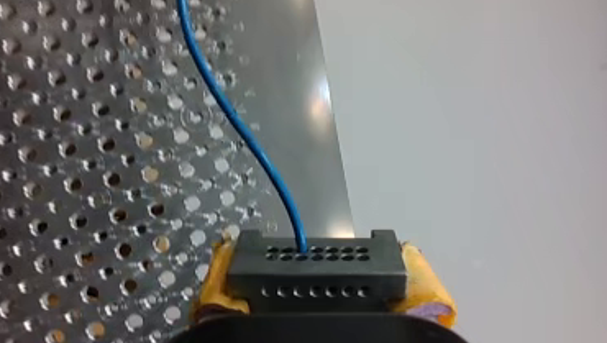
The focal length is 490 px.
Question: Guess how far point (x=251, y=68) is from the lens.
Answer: approx. 29.8 cm

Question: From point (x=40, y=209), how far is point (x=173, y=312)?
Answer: approx. 8.9 cm

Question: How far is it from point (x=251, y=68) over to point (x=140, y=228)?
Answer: approx. 11.3 cm

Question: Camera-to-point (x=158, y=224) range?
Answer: approx. 27.6 cm

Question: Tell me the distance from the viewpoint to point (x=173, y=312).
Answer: approx. 27.1 cm

